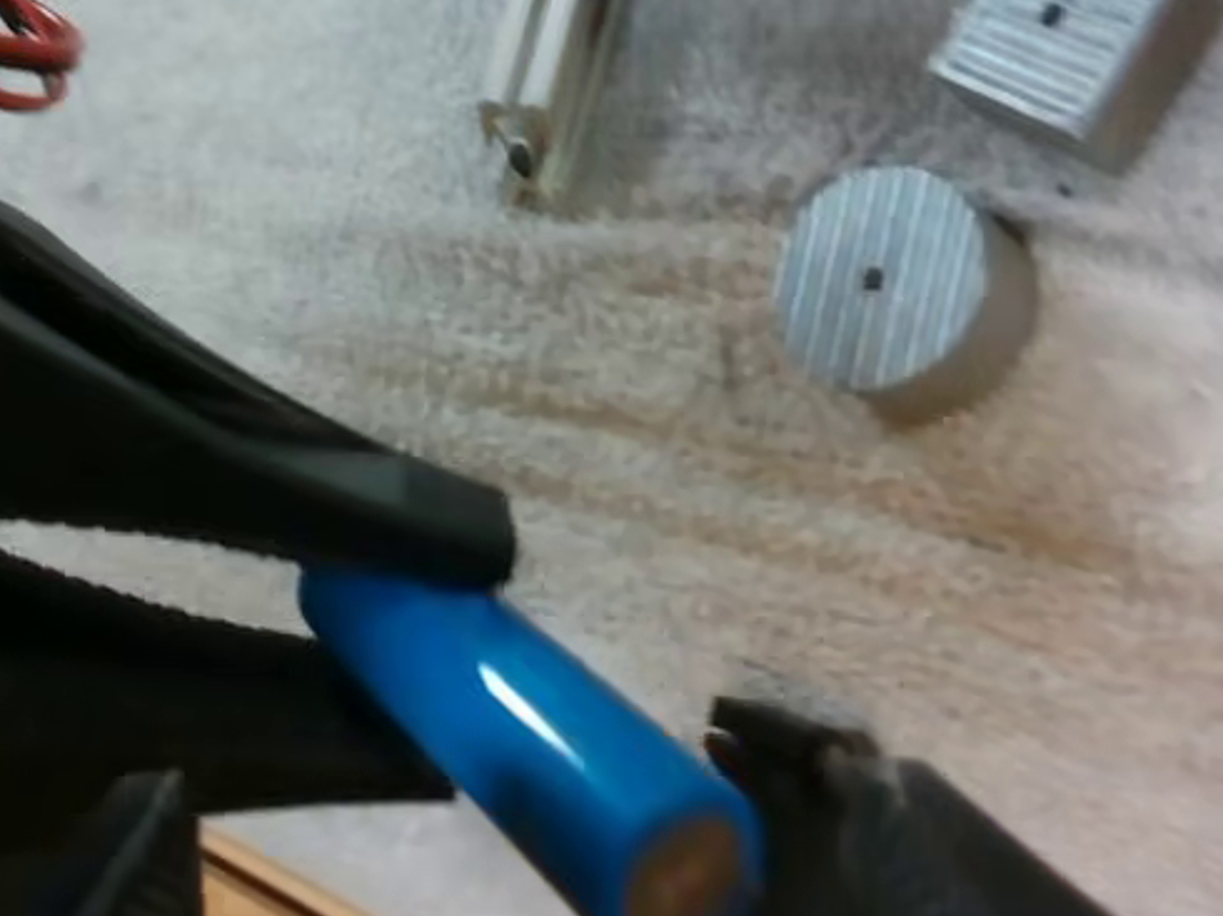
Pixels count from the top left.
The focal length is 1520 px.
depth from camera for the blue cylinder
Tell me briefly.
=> Somewhere near 135 mm.
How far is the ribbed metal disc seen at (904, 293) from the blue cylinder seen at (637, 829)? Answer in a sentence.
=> My estimate is 213 mm.
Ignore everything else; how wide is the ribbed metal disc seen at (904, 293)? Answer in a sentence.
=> It measures about 54 mm.
